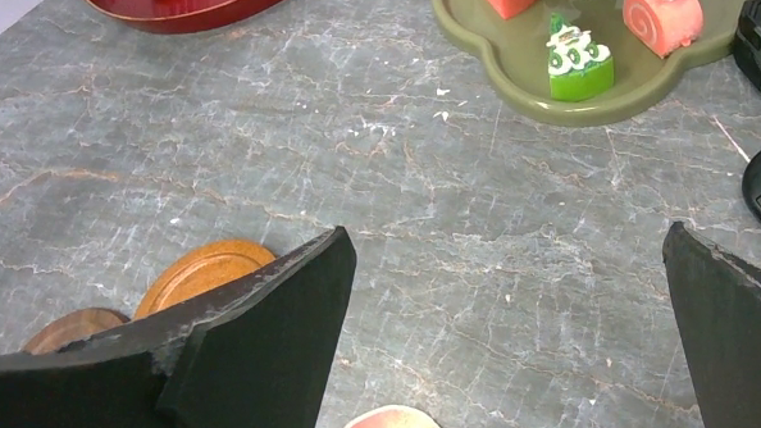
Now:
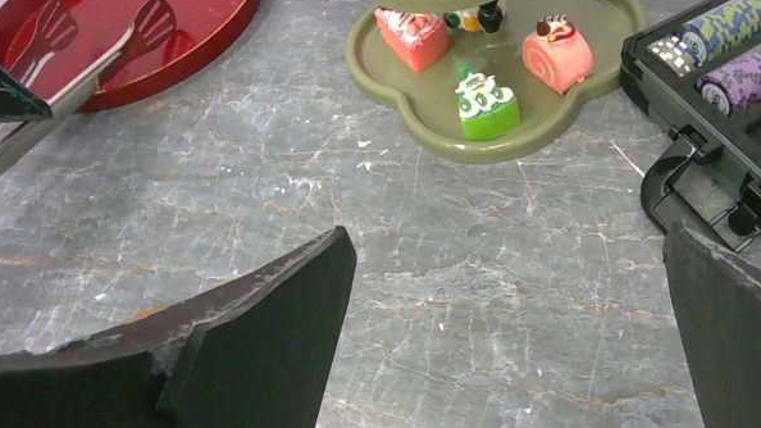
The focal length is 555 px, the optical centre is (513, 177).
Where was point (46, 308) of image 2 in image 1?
[126, 225]
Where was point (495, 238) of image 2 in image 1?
[573, 210]
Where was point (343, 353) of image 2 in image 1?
[404, 311]
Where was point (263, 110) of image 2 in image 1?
[342, 47]
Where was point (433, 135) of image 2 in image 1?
[516, 89]
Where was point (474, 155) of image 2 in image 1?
[558, 116]
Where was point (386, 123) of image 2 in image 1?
[467, 72]
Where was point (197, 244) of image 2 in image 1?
[269, 179]
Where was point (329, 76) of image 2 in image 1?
[413, 16]
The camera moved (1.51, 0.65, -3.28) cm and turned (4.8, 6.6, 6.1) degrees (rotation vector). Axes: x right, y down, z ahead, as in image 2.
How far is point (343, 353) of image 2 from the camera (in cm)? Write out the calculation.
Match in image 1: (404, 311)
Lens distortion: small
Corrected for the turn = (404, 311) rotated by (-4.8, -6.6, -6.1) degrees = (351, 381)
Parallax in y = 381 - 353 = 28 px
Pixels from centre = 381 - 177 = 204 px
Depth = (focal length * move down - pixels from centre * move ahead) / parallax = (555 * 0.65 - 204 * (-3.28)) / 28 = (360.75 - (-669.12)) / 28 = 1029.87 / 28 = 36.8 cm
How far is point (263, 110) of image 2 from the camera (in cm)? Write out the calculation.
Match in image 1: (342, 47)
Lens distortion: small
Corrected for the turn = (342, 47) rotated by (-4.8, -6.6, -6.1) degrees = (261, 113)
Parallax in y = 113 - 110 = 3 px, too small to triangulate
Depth by eye ≈ 51.2 cm
